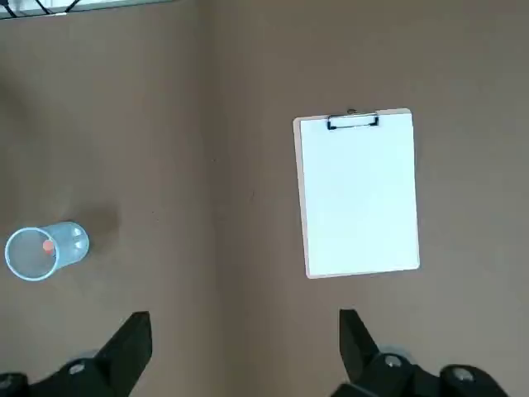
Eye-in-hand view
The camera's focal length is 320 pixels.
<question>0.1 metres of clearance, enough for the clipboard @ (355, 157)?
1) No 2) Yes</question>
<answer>1) No</answer>
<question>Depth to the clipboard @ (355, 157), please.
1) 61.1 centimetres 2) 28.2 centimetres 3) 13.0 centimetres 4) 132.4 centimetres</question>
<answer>1) 61.1 centimetres</answer>
